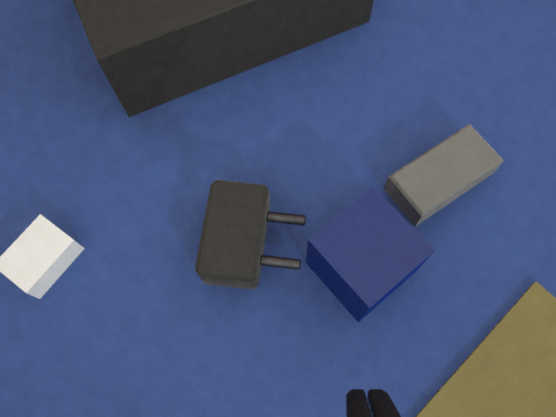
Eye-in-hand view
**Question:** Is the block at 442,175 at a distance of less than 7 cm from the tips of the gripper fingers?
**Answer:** no

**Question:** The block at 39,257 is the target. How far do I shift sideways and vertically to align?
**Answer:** 11.8 cm to the left; 0.7 cm up

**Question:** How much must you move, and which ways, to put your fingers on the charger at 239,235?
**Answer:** 3.7 cm to the left; 1.8 cm up; 7.7 cm forward

